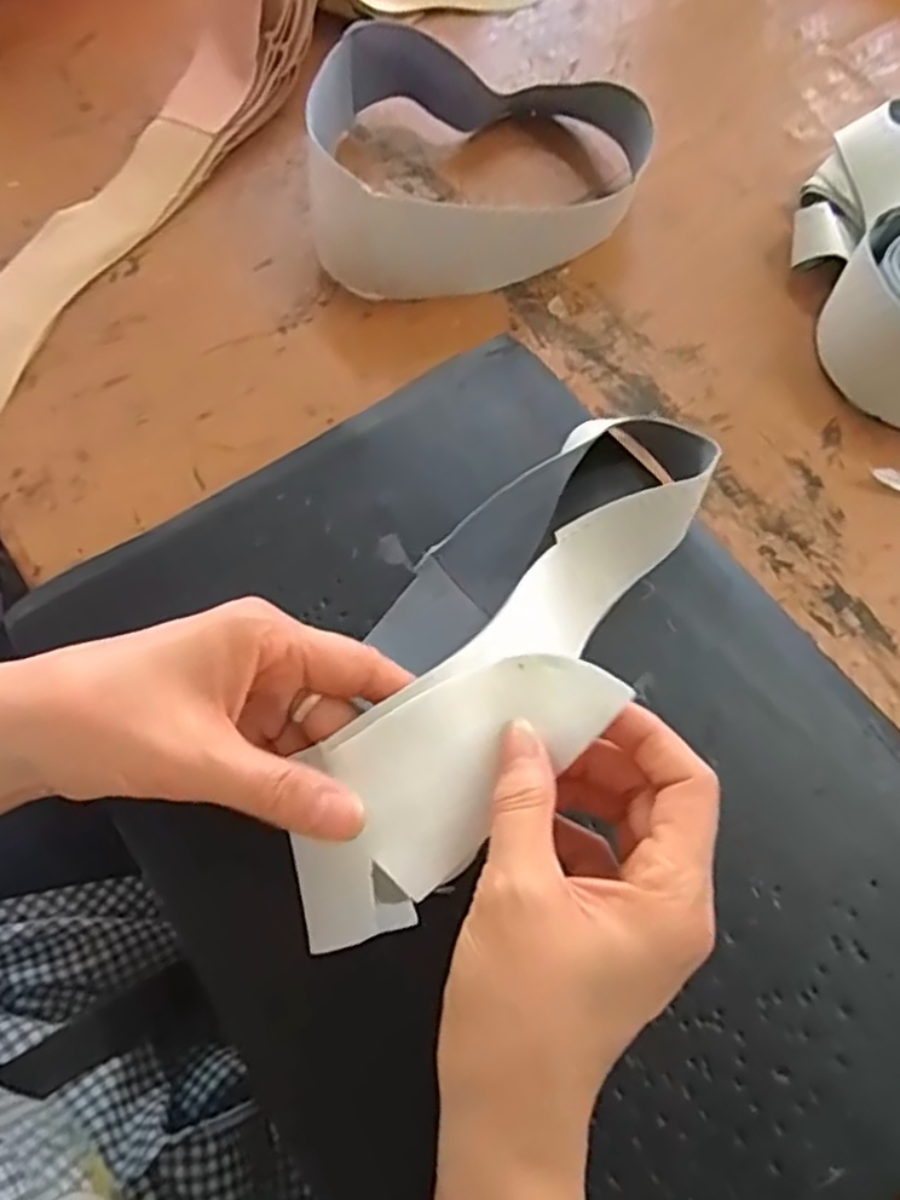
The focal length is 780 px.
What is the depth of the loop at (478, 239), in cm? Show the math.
Opposite edges: (307, 156), (650, 156)
True size ≈ 21.9 cm
Size in the image = 650 - 307 = 343 px
Distance from the camera = focal length · true size / size in the image = 780 · 21.9 / 343 = 49.8 cm
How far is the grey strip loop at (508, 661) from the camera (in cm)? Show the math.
Opposite edges: (715, 441), (295, 868)
True size ≈ 25.1 cm
Size in the image = √((715 - 295)² + (868 - 441)²) = 599 px
Distance from the camera = focal length · true size / size in the image = 780 · 25.1 / 599 = 32.7 cm
